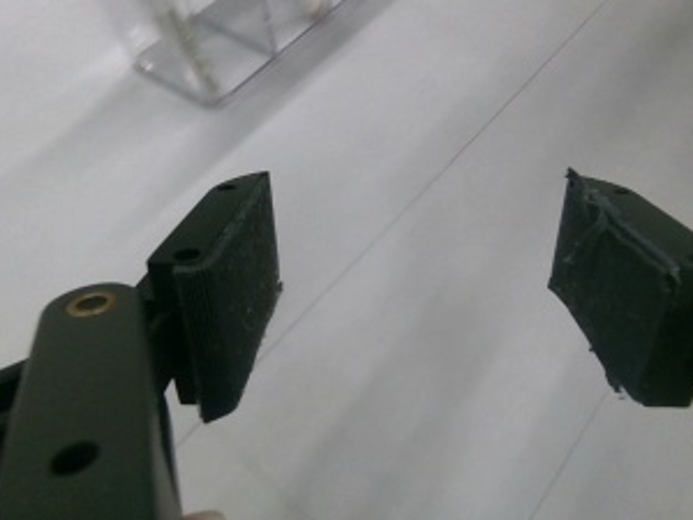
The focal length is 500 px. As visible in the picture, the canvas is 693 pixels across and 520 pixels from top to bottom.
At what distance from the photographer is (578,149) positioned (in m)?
0.20

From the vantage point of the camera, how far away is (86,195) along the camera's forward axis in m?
0.21

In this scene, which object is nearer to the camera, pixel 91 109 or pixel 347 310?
pixel 347 310

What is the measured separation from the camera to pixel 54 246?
0.20 meters

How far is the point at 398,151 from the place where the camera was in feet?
0.68

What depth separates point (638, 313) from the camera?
80mm

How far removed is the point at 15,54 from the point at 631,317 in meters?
0.30

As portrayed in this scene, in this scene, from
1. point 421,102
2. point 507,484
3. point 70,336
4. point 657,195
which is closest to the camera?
point 70,336

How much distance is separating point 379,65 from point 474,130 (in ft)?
0.19

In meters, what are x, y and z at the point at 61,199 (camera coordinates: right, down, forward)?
(-0.114, -0.024, 0.209)

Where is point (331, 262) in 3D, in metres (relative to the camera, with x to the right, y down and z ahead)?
(-0.005, 0.001, 0.183)

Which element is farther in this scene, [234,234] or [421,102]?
[421,102]

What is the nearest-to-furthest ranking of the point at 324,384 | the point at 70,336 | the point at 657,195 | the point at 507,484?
the point at 70,336 < the point at 507,484 < the point at 324,384 < the point at 657,195

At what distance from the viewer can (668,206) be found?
181 mm

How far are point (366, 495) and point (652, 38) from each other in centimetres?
23.9

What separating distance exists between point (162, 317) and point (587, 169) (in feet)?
0.57

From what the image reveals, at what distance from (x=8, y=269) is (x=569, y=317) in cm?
20.3

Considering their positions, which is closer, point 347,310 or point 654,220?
point 654,220

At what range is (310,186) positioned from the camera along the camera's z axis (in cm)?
20.1

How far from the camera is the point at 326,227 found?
19.0 centimetres

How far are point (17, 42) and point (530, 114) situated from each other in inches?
9.99

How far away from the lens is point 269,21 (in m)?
0.25

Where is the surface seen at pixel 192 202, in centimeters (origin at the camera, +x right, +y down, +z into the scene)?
(-6.0, -2.3, 20.2)
